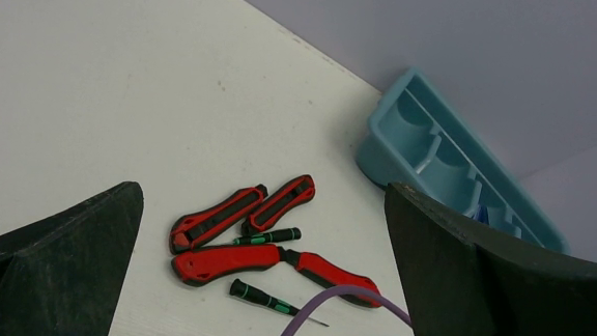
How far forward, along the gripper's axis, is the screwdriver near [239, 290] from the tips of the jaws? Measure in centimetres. about 8.0 cm
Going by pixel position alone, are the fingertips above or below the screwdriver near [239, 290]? above
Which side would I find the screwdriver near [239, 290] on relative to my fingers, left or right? left
